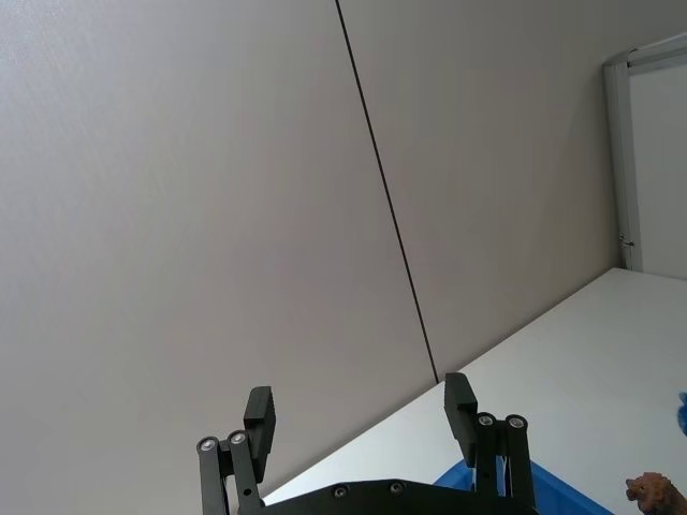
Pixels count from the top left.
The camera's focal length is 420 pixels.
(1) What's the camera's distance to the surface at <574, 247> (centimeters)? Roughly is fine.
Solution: Its depth is about 72 cm.
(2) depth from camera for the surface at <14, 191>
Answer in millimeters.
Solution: About 355 mm.
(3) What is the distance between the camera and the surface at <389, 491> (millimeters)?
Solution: Estimated at 131 mm.
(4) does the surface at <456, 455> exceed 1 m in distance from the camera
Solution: nope
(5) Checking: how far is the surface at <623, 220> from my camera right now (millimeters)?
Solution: It's about 738 mm away.
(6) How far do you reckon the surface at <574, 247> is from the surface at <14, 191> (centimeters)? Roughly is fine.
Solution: I'd say 76 cm.
